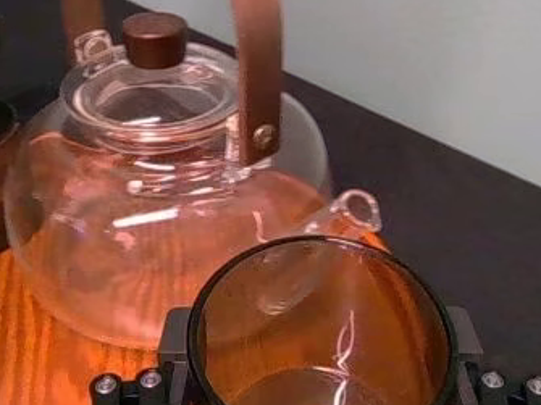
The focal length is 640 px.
(1) Depth of the spot at (12,99) from the viewer (cm)?
Solution: 47.4
(2) What is the Euclidean distance between the spot at (427,234) and the spot at (31,225) (cm)?
Solution: 20.1
(3) Depth to the spot at (349,129), please. Give it in cm.
Solution: 43.9
(4) Depth to the spot at (465,275), please. Give it in cm.
Solution: 32.2
(5) Check which of the spot at (31,225) and the spot at (427,234) is farther from the camera.
Solution: spot at (427,234)
